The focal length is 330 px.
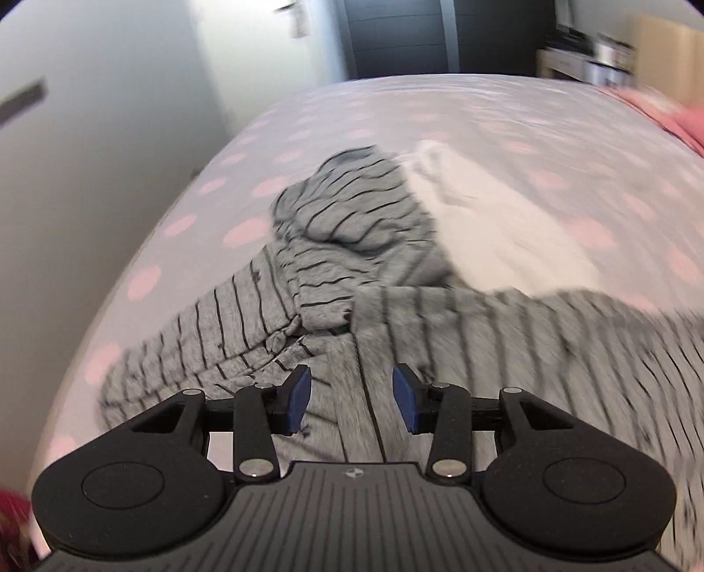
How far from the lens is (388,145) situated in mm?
626

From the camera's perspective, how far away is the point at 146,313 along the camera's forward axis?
1.248 feet

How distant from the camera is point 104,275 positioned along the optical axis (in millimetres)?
1072

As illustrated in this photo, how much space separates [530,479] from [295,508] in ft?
0.15

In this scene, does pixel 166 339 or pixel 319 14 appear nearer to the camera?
pixel 166 339

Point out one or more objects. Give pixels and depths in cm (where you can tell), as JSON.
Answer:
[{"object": "white wall", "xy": [88, 132]}, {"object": "white garment", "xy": [484, 220], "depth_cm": 34.5}]

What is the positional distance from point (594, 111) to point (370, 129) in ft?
2.64

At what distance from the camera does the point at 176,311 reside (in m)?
0.37

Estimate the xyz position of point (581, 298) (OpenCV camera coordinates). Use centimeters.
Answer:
(19.9, 0.3, 24.4)

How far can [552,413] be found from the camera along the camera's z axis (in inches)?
3.12

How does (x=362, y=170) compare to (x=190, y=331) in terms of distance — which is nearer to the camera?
(x=190, y=331)

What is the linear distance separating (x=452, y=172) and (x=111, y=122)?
1.53 m

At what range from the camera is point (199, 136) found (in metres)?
1.77

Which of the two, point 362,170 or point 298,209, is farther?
point 362,170

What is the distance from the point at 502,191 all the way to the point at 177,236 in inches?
20.43

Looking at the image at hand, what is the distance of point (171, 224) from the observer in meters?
0.55

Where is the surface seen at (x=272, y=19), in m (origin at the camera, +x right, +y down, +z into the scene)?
(-0.569, -1.858, 1.592)

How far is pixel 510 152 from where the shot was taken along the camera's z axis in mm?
549
